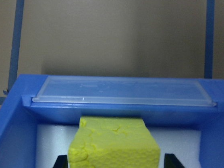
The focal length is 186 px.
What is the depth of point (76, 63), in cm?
23.1
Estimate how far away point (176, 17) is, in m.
0.232
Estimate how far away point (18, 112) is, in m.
0.153
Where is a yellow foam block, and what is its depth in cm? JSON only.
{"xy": [114, 154], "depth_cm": 12.2}
